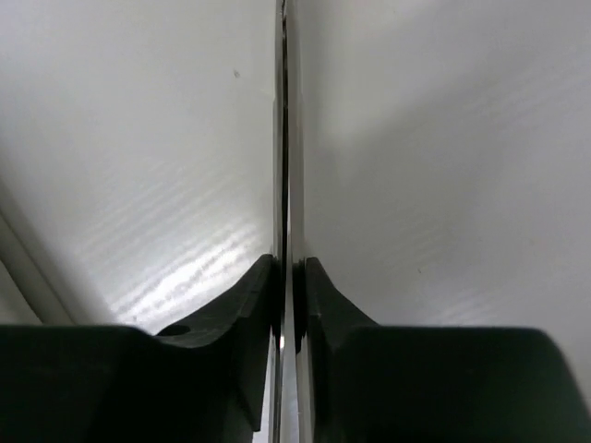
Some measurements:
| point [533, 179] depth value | 14.3 centimeters |
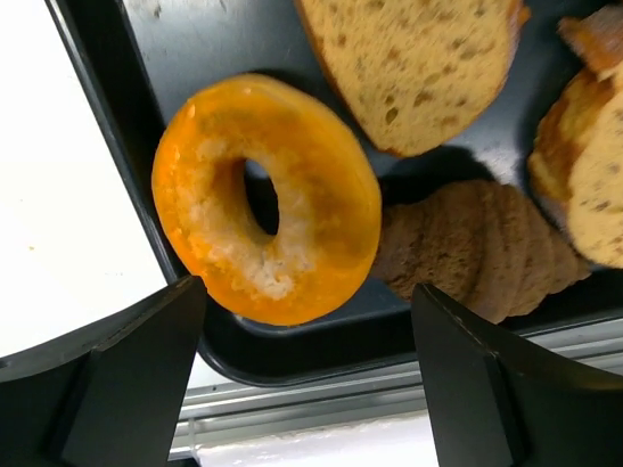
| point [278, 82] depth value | 15.7 centimeters |
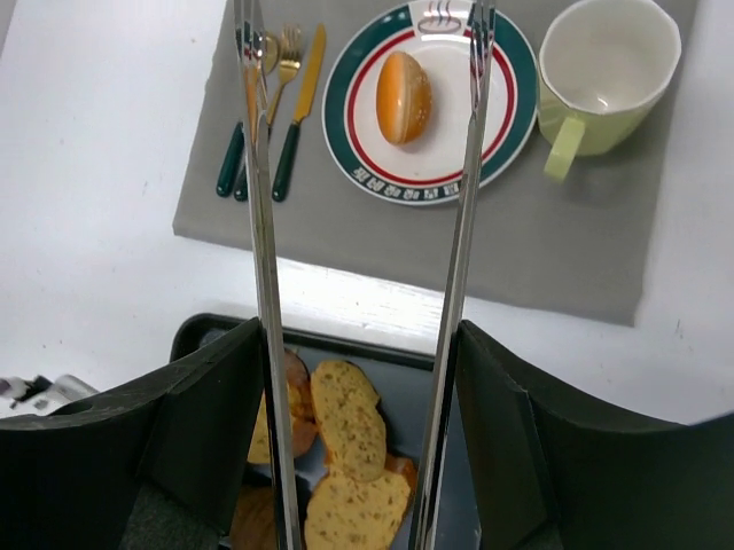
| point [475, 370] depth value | 11.5 centimeters |
